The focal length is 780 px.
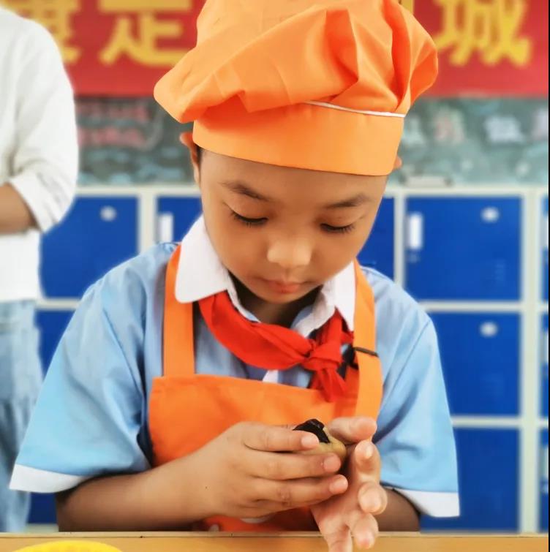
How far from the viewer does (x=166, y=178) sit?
2500 millimetres

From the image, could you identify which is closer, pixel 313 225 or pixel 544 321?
pixel 313 225

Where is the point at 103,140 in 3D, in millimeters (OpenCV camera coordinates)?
(-544, -429, 2467)

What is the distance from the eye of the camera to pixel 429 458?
866 millimetres

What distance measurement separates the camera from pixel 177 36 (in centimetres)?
201

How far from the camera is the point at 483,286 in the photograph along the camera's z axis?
2.28 m

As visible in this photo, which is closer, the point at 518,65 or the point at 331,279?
the point at 331,279

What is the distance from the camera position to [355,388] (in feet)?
2.74

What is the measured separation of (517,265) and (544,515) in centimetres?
74

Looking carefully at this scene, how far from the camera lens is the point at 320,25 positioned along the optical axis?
0.61 m

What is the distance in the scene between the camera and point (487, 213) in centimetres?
223

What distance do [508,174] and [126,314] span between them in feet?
6.45

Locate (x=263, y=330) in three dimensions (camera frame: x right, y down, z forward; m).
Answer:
(-0.01, 0.06, 0.81)

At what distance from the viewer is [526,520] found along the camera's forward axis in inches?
89.8

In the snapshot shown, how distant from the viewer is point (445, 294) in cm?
228

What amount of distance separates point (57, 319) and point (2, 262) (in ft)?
3.22

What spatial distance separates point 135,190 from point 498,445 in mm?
1295

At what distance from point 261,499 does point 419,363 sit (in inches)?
11.0

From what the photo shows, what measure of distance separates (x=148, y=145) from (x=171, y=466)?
1.84 m

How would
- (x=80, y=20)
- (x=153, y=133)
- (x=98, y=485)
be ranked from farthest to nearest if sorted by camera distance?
1. (x=153, y=133)
2. (x=80, y=20)
3. (x=98, y=485)

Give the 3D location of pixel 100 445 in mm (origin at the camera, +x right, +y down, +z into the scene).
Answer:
(-181, 176, 808)

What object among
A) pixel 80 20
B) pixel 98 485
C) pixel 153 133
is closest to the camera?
pixel 98 485
